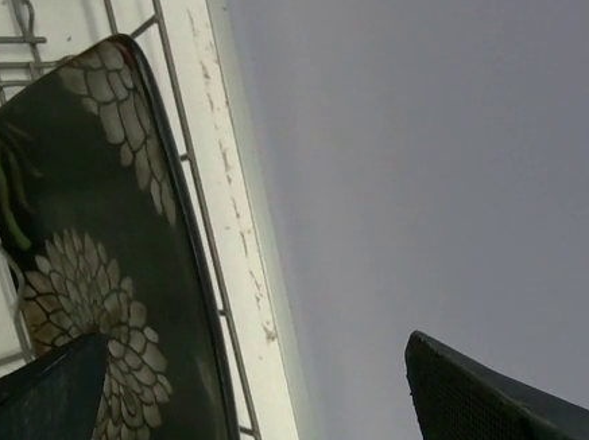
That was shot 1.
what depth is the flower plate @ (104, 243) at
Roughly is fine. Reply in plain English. In camera coordinates, the flower plate @ (104, 243) has a depth of 26 centimeters.
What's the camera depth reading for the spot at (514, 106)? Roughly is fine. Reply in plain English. In camera coordinates, the spot at (514, 106) has a depth of 33 centimeters.
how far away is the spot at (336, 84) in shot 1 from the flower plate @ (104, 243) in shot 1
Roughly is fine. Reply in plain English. From the flower plate @ (104, 243) in shot 1 to the spot at (336, 84) in shot 1 it is 24 centimeters.
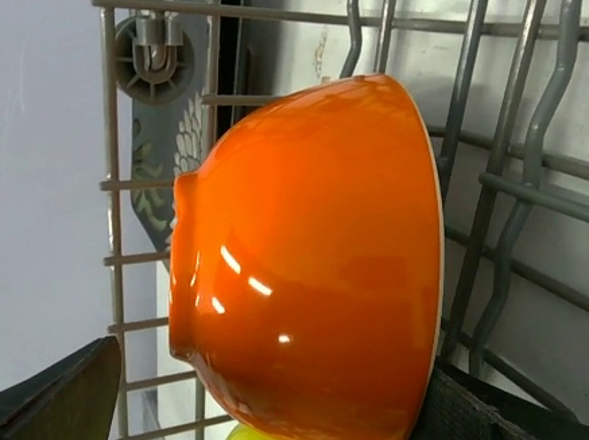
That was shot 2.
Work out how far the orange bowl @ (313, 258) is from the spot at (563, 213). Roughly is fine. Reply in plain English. distance from the orange bowl @ (313, 258) to the spot at (563, 213) is roughly 6 centimeters
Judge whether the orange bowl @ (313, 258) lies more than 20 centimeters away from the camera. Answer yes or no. no
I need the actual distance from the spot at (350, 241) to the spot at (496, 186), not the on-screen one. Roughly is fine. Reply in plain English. Between the spot at (350, 241) and the spot at (496, 186), the distance is 6 centimeters.
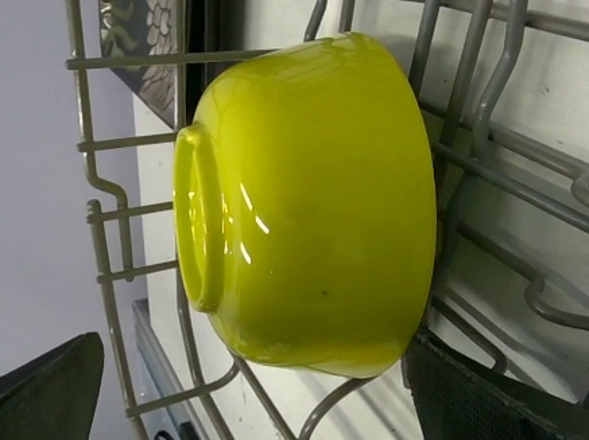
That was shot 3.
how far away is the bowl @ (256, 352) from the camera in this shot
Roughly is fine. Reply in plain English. The bowl @ (256, 352) lies at roughly 14 centimeters from the camera.
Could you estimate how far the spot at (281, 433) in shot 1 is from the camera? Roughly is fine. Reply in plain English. Looking through the camera, the spot at (281, 433) in shot 1 is about 46 centimeters away.
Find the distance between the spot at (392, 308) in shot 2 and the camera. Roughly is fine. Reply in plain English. The z-distance from the camera to the spot at (392, 308) in shot 2 is 10 centimeters.
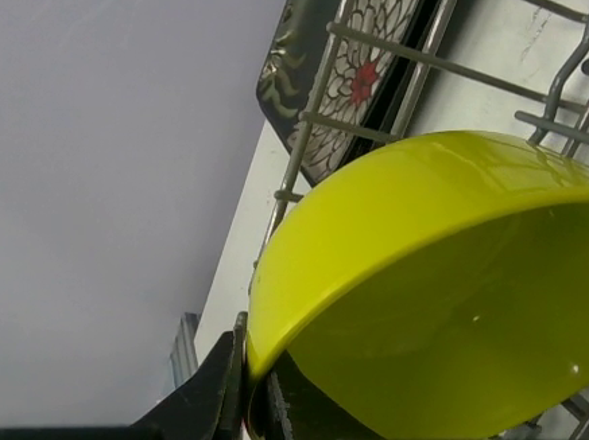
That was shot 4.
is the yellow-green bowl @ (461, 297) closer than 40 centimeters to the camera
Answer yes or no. yes
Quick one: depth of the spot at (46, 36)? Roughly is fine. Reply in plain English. The photo places the spot at (46, 36) at a depth of 49 centimeters.
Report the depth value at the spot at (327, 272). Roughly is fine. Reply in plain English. Looking through the camera, the spot at (327, 272) is about 10 centimeters away.
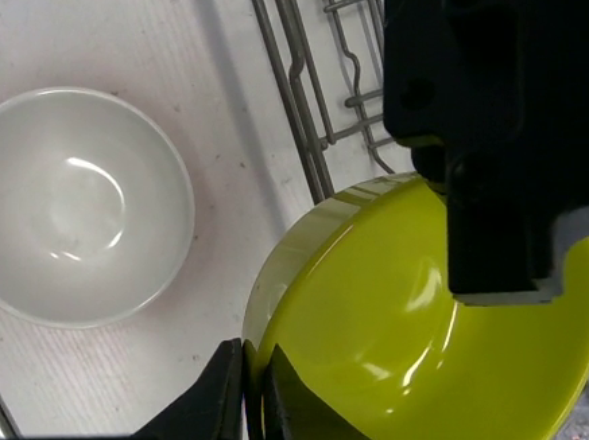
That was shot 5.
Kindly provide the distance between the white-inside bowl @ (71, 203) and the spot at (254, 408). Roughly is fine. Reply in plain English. From the white-inside bowl @ (71, 203) to the spot at (254, 408) it is 22 centimeters.
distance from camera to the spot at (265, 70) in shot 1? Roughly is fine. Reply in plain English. Looking through the camera, the spot at (265, 70) in shot 1 is about 47 centimeters away.
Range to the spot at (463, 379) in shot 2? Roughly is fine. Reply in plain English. The distance from the camera to the spot at (463, 379) in shot 2 is 11 centimeters.
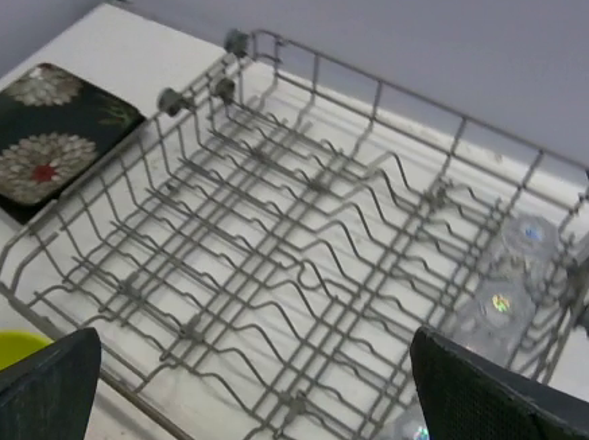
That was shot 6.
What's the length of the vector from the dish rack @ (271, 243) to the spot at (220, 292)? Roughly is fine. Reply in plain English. A string stretched from the dish rack @ (271, 243) to the spot at (220, 292) would measure 8 centimeters.
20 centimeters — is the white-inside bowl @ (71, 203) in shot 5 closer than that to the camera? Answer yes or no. no
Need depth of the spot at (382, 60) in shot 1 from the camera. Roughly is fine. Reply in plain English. Looking through the camera, the spot at (382, 60) in shot 1 is about 39 centimeters away.
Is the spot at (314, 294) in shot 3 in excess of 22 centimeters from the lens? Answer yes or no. no
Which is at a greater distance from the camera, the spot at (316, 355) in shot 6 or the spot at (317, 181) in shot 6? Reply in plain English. Seen from the camera, of the spot at (316, 355) in shot 6 and the spot at (317, 181) in shot 6 the further one is the spot at (317, 181) in shot 6.
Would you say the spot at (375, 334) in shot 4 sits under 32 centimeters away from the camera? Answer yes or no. yes
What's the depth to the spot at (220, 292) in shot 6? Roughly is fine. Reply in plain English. Measured from the camera, the spot at (220, 292) in shot 6 is 54 centimeters away.
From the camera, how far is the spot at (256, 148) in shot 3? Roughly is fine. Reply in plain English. The distance between the lens and the spot at (256, 148) in shot 3 is 13 centimeters.
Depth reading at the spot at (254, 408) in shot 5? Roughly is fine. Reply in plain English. The spot at (254, 408) in shot 5 has a depth from the camera of 12 centimeters.
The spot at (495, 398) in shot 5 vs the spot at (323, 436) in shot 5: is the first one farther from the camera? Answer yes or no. yes
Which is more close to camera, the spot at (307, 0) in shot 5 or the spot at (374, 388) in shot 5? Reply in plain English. The spot at (307, 0) in shot 5 and the spot at (374, 388) in shot 5 differ in depth, and the closer of them is the spot at (374, 388) in shot 5.
